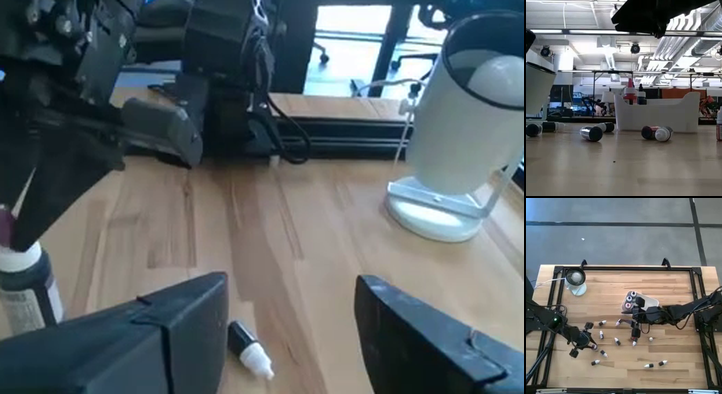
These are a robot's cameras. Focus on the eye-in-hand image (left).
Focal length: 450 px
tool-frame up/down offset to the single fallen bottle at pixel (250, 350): 14.6 cm down.
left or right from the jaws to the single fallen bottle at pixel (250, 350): Left.
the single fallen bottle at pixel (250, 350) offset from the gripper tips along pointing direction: 16.8 cm.
